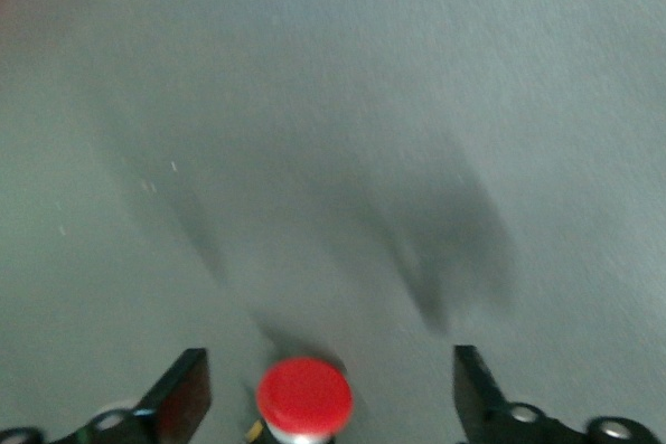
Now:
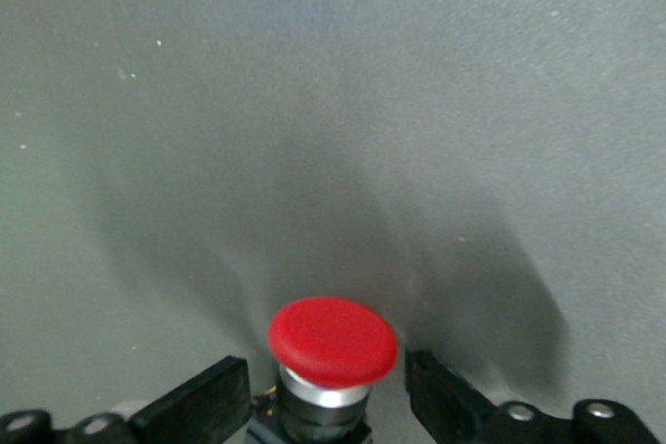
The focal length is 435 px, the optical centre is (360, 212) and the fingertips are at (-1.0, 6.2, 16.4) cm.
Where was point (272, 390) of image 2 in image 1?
[258, 430]
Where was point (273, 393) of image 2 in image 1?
[260, 434]
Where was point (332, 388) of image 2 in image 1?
[304, 437]
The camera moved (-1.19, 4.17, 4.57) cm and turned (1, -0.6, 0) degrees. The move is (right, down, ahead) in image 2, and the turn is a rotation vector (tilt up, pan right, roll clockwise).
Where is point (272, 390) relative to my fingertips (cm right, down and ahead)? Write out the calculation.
In image 1: (258, 430)
Lens distortion: small
With the camera's turn undone = (258, 430) rotated by (-1, 0.6, 0) degrees = (262, 439)
Shift in y = 439 − 390 = 49 px
Pixels from centre = 439 − 212 = 227 px
Depth = (focal length × move down − pixels from centre × move ahead) ÷ shift = (435 × 4.17 − 227 × 4.57) ÷ 49 = (1813.95 − 1037.39) ÷ 49 = 776.56 ÷ 49 = 15.8 cm
Right of the camera = (x − centre x) × depth ÷ focal length = (272 − 360) × 15.8 ÷ 435 = -3.2 cm
Down from the camera = (y − centre y) × depth ÷ focal length = (390 − 212) × 15.8 ÷ 435 = 6.5 cm
Offset = (right, down, depth) − fingertips = (-3.2, 6.5, 15.8) − (-1.0, 6.2, 16.4) = (-2.2, 0.3, -0.6) cm
If I closed now, would that point be between the fingertips? maybe
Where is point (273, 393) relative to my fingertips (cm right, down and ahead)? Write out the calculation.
In image 1: (260, 434)
Lens distortion: small
With the camera's turn undone = (260, 434) rotated by (-1, 0.6, 0) degrees = (264, 443)
Shift in y = 443 − 393 = 50 px
Pixels from centre = 443 − 212 = 231 px
Depth = (focal length × move down − pixels from centre × move ahead) ÷ shift = (435 × 4.17 − 231 × 4.57) ÷ 50 = (1813.95 − 1055.67) ÷ 50 = 758.28 ÷ 50 = 15.2 cm
Right of the camera = (x − centre x) × depth ÷ focal length = (273 − 360) × 15.2 ÷ 435 = -3.0 cm
Down from the camera = (y − centre y) × depth ÷ focal length = (393 − 212) × 15.2 ÷ 435 = 6.3 cm
Offset = (right, down, depth) − fingertips = (-3.0, 6.3, 15.2) − (-1.0, 6.2, 16.4) = (-2.0, 0.1, -1.2) cm
If I closed now, would that point be between the fingertips? yes
